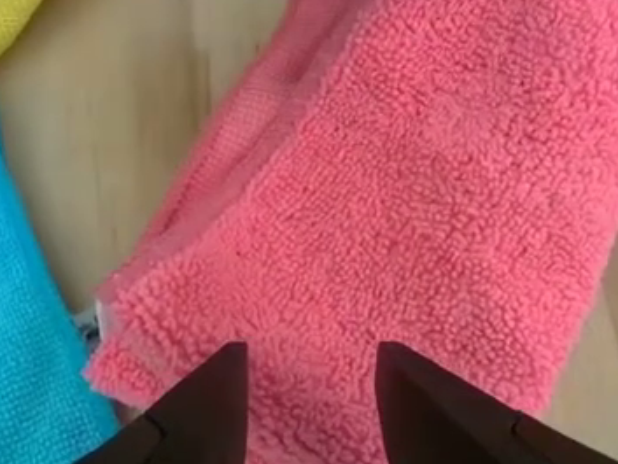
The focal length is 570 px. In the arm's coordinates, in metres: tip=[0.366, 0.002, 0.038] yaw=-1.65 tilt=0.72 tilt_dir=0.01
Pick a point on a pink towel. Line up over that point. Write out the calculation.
Pink towel: at (447, 210)
Where the gripper would land: (324, 371)
Offset right in the picture ≈ 0.029 m
Offset up in the picture ≈ 0.037 m
Picture right, in the arm's axes = (cos(yaw), sin(yaw)) = (cos(-1.65), sin(-1.65)) = (-0.079, -0.997)
Picture up, in the arm's axes = (-sin(yaw), cos(yaw)) = (0.997, -0.079)
Move = offset right × picture right + offset up × picture up = 0.029 × (-0.079, -0.997) + 0.037 × (0.997, -0.079) = (0.035, -0.032) m
New position = tip + move = (0.366, 0.002) + (0.035, -0.032) = (0.401, -0.030) m
Distance to move = √(0.035² + (-0.032)²) = 0.047 m
Lined up to begin with (within 0.02 m)? 0.047 ≥ 0.02, so no
